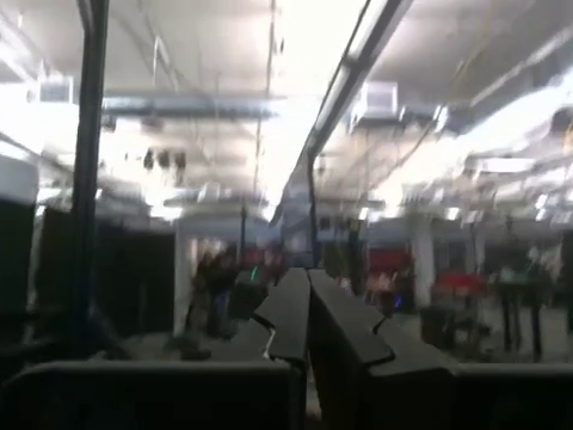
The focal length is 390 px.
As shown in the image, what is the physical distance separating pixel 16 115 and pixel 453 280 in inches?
193.34

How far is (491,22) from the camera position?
3.310m

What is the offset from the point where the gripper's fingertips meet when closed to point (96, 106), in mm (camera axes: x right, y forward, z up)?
(-394, 665, 239)

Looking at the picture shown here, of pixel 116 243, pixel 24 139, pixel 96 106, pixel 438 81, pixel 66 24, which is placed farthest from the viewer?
pixel 116 243

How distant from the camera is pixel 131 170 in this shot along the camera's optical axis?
436.5 cm

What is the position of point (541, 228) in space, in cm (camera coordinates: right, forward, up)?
(290.1, 452.2, -15.6)

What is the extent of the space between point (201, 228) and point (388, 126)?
243.5 centimetres

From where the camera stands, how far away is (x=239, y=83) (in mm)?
3698

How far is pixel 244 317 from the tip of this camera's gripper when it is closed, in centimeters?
57.0

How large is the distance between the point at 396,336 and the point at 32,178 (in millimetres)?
4254

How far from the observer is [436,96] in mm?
4023

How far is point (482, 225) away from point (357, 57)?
9.357 ft

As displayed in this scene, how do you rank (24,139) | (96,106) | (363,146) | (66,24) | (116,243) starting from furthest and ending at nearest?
1. (363,146)
2. (116,243)
3. (24,139)
4. (66,24)
5. (96,106)

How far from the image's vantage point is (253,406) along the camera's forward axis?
3.6 cm

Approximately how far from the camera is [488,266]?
460.2 centimetres

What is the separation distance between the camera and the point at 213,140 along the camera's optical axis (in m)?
4.321

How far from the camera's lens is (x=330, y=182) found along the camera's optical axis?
487.1cm

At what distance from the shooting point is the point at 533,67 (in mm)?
3669

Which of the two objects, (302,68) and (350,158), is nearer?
(302,68)

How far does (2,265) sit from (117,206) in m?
1.652

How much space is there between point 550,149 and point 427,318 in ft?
7.673

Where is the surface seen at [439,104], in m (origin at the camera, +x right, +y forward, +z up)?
(1.593, 4.109, 1.151)

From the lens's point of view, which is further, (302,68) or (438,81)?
(438,81)

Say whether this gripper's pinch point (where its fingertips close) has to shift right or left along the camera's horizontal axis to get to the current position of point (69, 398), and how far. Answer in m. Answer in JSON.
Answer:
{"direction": "left", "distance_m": 0.026}

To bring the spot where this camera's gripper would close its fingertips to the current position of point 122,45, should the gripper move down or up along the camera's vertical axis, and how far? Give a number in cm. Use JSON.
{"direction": "up", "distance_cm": 147.7}

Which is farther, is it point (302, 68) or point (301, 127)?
point (301, 127)

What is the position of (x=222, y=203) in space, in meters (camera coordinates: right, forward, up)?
(-0.763, 4.609, 0.135)
